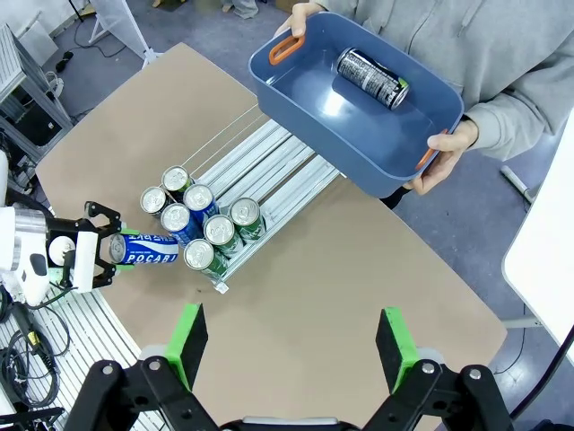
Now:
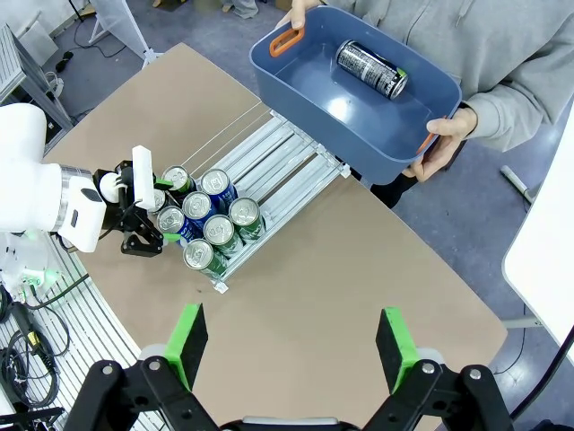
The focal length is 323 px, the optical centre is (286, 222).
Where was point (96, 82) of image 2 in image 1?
[96, 82]
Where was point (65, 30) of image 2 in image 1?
[65, 29]
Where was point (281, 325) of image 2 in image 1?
[281, 325]
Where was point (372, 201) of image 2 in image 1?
[373, 201]
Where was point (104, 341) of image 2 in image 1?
[104, 341]
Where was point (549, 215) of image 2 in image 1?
[549, 215]
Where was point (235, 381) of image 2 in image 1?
[235, 381]
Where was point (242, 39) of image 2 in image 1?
[242, 39]
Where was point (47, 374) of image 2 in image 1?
[48, 374]
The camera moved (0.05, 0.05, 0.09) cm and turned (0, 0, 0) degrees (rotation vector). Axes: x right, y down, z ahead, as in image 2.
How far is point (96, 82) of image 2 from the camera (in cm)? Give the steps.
Same point in image 1: (96, 82)
Lens distortion: too large to triangulate
Depth ≈ 190.7 cm
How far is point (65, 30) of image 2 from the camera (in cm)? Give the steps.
Same point in image 1: (65, 29)
Lens distortion: too large to triangulate
Depth ≈ 217.2 cm
